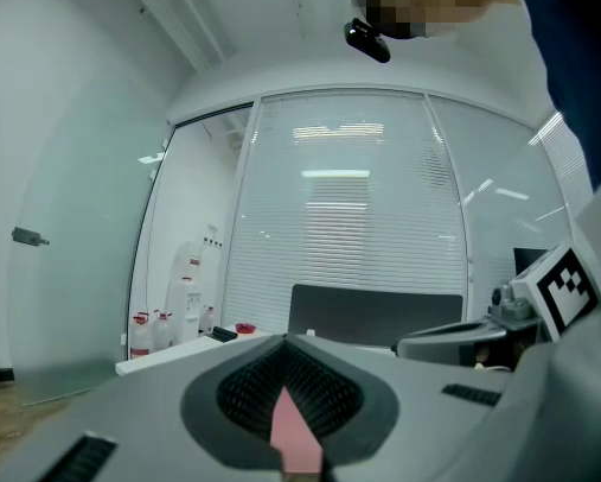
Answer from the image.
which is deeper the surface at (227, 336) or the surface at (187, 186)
The surface at (187, 186).
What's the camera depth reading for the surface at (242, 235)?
Roughly 94.1 centimeters.
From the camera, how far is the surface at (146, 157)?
Roughly 112.7 centimeters.
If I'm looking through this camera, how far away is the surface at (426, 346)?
Roughly 13.0 centimeters.
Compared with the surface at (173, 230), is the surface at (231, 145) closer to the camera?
Nope.
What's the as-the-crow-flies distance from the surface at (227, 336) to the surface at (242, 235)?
Roughly 52.2 centimeters.
